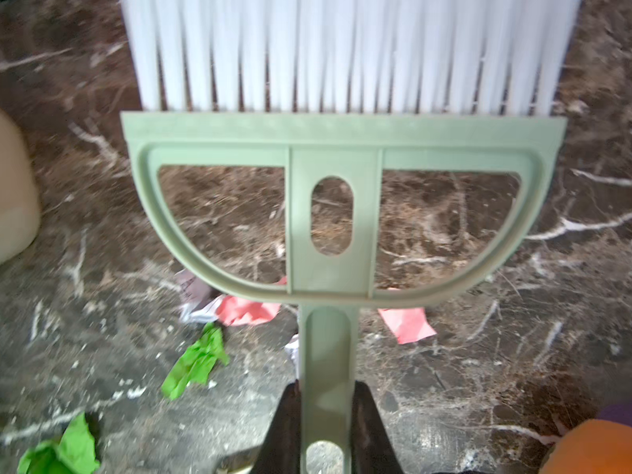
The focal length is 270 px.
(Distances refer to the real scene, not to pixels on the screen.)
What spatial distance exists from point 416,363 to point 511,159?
21.8 centimetres

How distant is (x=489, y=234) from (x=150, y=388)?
368mm

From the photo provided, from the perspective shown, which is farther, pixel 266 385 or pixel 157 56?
pixel 266 385

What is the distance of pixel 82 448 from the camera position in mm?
271

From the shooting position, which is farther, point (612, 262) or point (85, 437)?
point (85, 437)

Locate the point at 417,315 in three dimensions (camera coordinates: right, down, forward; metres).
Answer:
(0.089, 0.065, 0.227)

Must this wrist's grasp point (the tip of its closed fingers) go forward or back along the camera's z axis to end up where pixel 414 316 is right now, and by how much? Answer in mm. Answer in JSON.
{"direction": "forward", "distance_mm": 135}

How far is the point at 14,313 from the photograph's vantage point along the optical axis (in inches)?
12.44

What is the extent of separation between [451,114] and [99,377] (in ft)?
1.271

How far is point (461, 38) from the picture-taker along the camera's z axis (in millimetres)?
64

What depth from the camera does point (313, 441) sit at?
0.086 m

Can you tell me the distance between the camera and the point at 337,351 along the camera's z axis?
8.1 cm

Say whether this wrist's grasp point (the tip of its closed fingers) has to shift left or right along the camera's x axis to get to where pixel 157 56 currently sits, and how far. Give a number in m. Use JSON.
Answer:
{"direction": "left", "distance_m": 0.042}

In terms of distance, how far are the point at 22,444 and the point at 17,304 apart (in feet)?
0.472

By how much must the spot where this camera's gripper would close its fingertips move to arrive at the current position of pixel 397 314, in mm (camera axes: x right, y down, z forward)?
(73, 12, 143)

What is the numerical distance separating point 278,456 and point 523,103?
0.099m

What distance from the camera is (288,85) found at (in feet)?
0.223

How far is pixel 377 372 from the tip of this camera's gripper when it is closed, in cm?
17.3

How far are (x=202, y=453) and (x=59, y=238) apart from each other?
0.910 ft

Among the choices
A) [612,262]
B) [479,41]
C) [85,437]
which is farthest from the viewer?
[85,437]

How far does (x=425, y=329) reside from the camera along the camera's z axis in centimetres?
22.2

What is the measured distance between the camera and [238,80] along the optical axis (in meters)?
0.070

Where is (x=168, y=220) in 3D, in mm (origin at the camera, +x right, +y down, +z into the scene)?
(-43, -4, 79)

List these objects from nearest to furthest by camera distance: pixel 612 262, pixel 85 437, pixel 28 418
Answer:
pixel 612 262
pixel 85 437
pixel 28 418

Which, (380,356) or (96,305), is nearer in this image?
(380,356)

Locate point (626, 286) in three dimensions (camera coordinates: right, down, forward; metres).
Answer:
(0.266, 0.039, 0.218)

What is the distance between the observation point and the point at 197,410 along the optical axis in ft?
0.877
